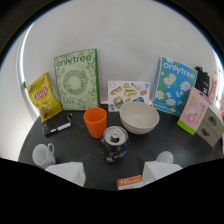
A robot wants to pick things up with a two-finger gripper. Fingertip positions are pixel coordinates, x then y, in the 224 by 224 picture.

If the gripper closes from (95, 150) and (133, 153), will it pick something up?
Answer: No

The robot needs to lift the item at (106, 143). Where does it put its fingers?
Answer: [[96, 142], [133, 143]]

